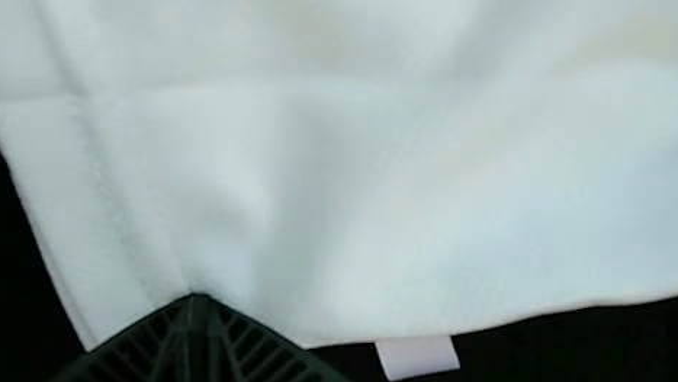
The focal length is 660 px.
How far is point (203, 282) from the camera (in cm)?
14.8
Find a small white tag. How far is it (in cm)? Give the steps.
Location: (408, 358)
Opposite edges: (381, 361), (454, 347)
Size in the image = √((454 - 381)² + (361 - 347)²) = 74 px
Real size ≈ 1.7 cm
Depth = focal length × real size / size in the image = 660 × 1.7 / 74 = 15.2 cm
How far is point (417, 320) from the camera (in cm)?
15.4
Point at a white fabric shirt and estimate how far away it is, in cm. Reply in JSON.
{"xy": [388, 99], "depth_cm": 14.7}
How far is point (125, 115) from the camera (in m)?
0.141
